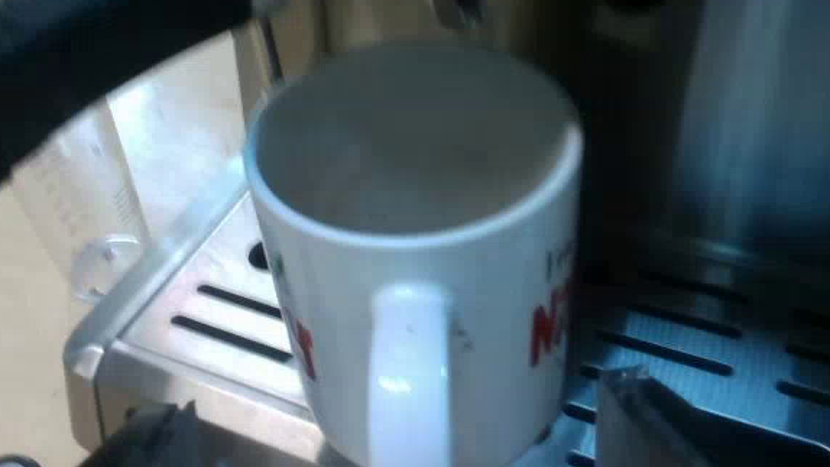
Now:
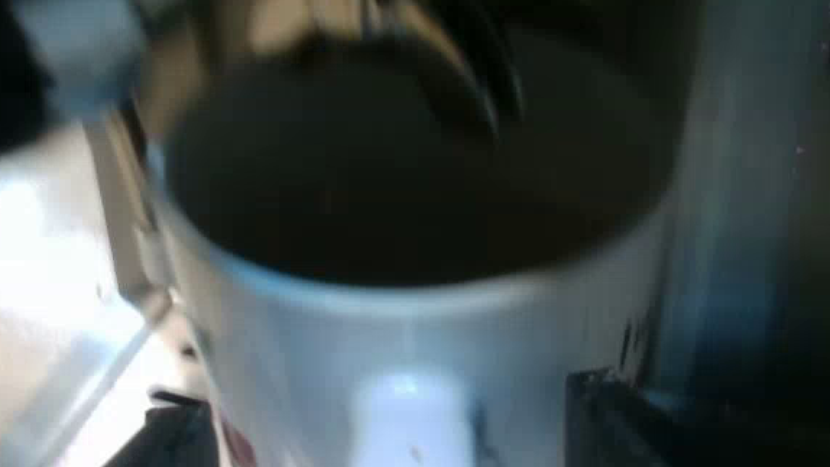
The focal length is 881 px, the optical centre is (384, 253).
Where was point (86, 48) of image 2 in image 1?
out of view
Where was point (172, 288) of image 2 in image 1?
hidden
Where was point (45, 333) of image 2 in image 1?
[184, 178]
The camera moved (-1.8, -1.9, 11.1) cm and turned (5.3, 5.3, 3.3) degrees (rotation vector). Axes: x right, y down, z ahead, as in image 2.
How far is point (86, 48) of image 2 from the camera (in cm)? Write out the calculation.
In image 1: out of view, so can't triangulate
Depth by eye ≈ 8.2 cm
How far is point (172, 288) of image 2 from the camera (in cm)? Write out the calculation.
In image 1: hidden, so can't triangulate
Depth by eye ≈ 25.7 cm
